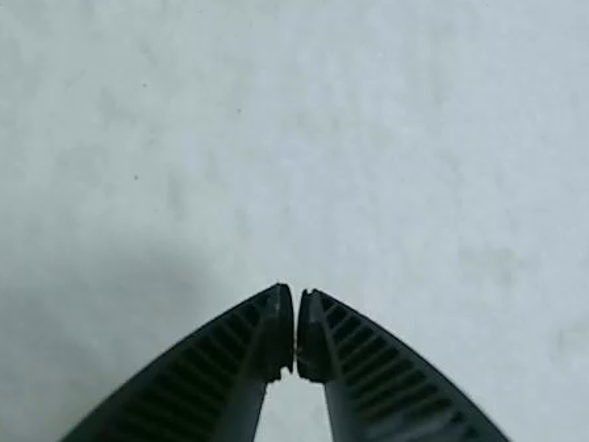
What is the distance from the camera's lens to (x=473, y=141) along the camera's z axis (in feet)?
0.705

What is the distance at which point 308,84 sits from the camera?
0.196 m

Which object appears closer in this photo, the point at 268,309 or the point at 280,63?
the point at 268,309

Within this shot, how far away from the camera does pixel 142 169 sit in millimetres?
178

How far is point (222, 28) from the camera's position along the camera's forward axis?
7.52 inches

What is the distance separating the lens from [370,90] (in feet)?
0.665

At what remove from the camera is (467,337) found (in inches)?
8.12

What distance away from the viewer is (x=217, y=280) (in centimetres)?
17.8

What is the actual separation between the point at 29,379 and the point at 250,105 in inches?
3.93

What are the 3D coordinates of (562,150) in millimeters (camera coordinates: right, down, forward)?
(105, -28, 228)

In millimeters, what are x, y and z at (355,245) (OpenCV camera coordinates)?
(20, 8, 194)

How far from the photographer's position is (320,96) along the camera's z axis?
0.646ft

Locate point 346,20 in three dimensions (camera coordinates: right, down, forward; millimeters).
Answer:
(18, -69, 204)

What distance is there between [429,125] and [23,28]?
0.431 ft

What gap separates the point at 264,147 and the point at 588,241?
0.135 m

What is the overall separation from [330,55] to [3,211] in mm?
110

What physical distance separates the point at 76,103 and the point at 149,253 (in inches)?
1.88

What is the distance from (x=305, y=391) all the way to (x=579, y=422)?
0.360 ft

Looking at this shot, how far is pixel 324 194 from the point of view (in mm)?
192

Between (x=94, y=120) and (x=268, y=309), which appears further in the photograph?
(x=94, y=120)
